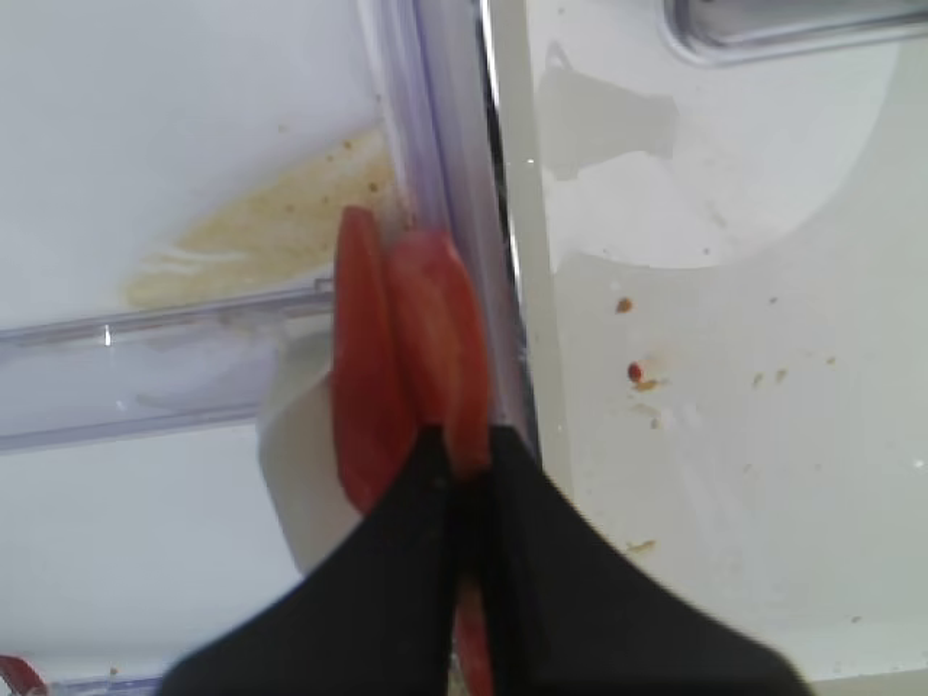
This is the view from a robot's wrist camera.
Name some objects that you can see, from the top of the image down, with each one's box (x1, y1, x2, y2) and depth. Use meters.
1. clear plastic container: [0, 0, 509, 451]; 0.160 m
2. clear plastic container: [503, 0, 928, 696]; 0.170 m

